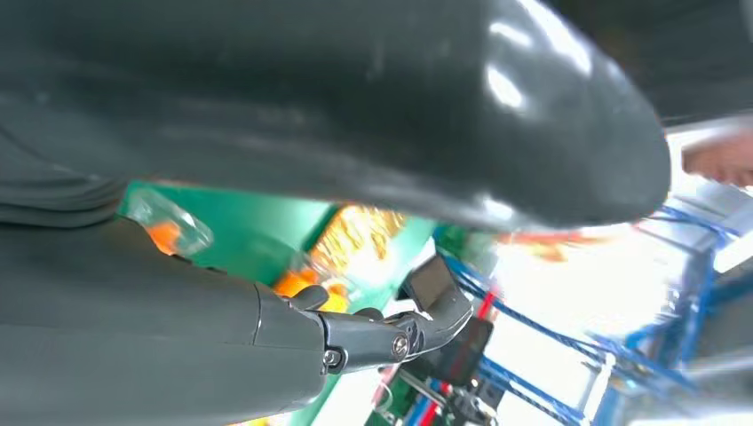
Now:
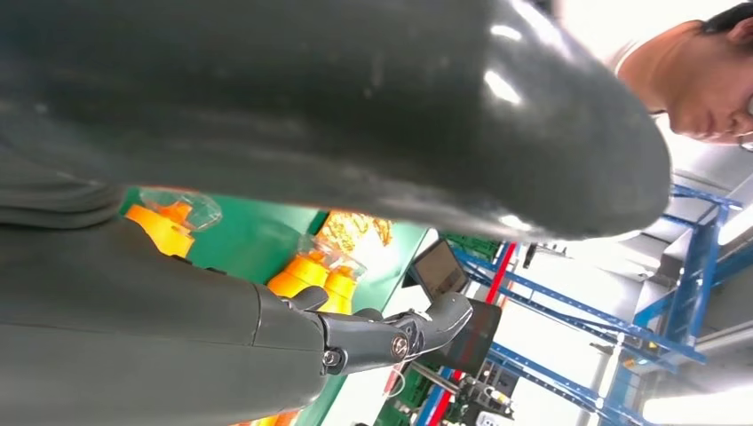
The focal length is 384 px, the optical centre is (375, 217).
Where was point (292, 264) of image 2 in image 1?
[284, 281]
